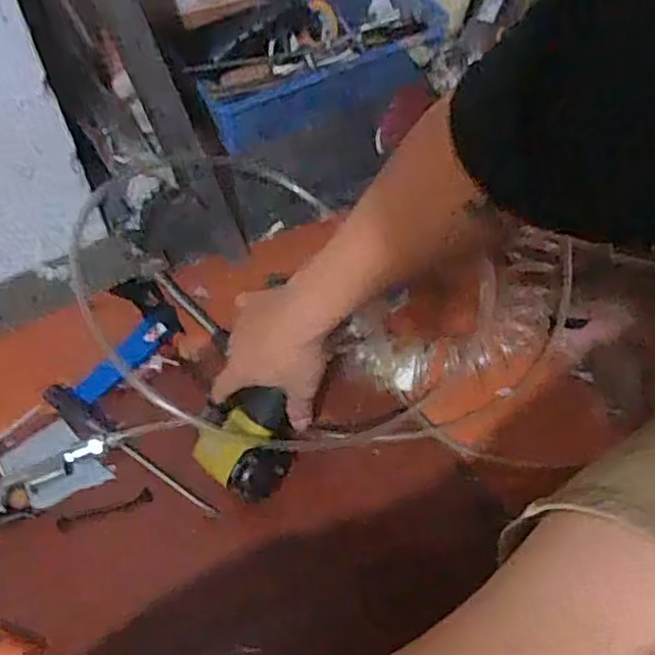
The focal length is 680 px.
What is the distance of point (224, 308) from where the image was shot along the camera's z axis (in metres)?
0.81

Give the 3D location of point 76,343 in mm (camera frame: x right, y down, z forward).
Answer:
(-286, 28, 788)

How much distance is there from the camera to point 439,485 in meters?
0.66

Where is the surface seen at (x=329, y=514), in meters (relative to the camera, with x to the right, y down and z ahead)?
(0.003, 0.186, 0.636)

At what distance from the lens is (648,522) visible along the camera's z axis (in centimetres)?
28.4

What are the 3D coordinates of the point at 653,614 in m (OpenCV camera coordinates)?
(0.134, 0.118, 0.259)

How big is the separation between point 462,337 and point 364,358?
105 mm

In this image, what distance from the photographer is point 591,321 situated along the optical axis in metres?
0.77

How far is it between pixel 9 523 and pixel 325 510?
1.014 ft

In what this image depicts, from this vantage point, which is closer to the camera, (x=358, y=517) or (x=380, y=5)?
(x=358, y=517)

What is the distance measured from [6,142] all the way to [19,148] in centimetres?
1.4

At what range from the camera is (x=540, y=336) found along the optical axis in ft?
2.42

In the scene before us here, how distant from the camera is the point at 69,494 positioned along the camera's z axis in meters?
0.65

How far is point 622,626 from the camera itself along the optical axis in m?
0.26

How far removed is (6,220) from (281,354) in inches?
15.96

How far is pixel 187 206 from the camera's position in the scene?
0.88m

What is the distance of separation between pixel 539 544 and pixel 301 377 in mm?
278

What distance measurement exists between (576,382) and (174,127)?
0.54 meters

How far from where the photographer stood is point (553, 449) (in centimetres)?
68.2
